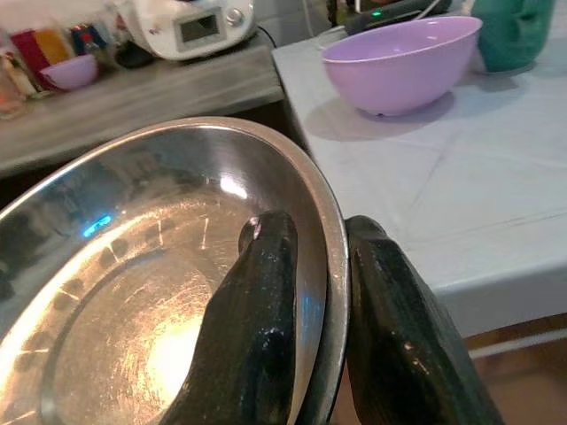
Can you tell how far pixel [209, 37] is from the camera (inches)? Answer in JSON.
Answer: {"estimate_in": 32.4}
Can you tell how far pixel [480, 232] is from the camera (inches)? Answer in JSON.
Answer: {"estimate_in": 7.8}
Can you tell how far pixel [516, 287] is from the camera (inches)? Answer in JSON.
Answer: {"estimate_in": 6.7}
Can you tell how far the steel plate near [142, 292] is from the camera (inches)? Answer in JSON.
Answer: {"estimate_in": 5.9}
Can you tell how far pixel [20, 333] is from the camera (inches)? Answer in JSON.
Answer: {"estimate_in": 6.1}
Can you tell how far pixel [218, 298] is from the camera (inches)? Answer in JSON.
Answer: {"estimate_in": 2.6}
